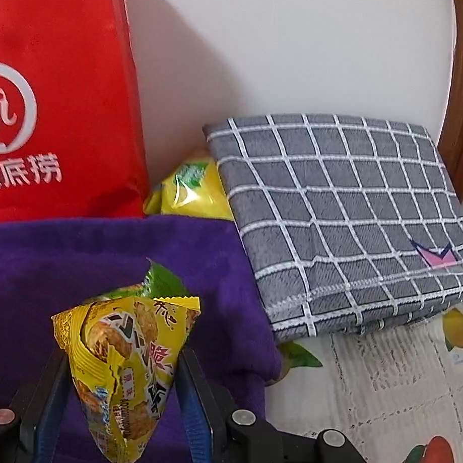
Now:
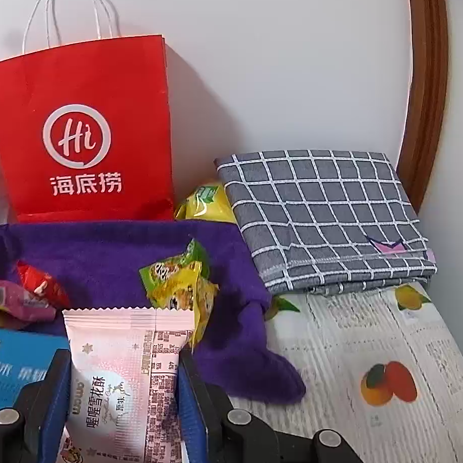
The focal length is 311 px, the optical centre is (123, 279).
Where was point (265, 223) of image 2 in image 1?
[277, 224]
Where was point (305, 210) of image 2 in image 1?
[333, 201]
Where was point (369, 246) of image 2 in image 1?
[416, 256]
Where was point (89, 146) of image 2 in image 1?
[9, 120]
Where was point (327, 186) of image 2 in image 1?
[360, 167]
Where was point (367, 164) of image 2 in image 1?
[406, 139]
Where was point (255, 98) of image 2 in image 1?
[259, 43]
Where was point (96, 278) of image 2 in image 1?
[29, 308]
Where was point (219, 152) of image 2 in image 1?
[211, 115]
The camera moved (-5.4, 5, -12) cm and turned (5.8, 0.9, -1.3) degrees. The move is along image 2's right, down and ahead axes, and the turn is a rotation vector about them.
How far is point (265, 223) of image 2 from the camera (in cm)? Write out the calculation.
Match in image 1: (277, 224)
Lens distortion: too large to triangulate
Depth by eye ~ 35.1 cm
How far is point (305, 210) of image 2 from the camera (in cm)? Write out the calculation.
Match in image 1: (333, 201)
Lens distortion: too large to triangulate
Depth by eye ~ 36.9 cm
